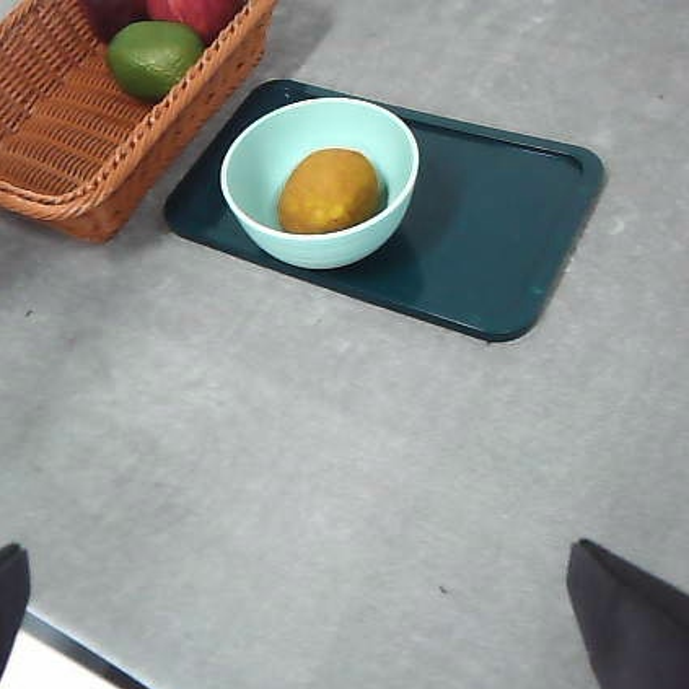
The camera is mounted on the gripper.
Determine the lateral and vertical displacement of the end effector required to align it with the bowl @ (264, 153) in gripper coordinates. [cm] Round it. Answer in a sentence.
To center the bowl @ (264, 153) on the tool axis, the gripper moves 2 cm left and 4 cm up.
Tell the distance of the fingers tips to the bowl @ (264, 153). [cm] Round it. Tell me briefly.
Estimated at 39 cm.
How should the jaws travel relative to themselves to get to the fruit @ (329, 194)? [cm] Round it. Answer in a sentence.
The move is 2 cm right, 2 cm up and 35 cm forward.
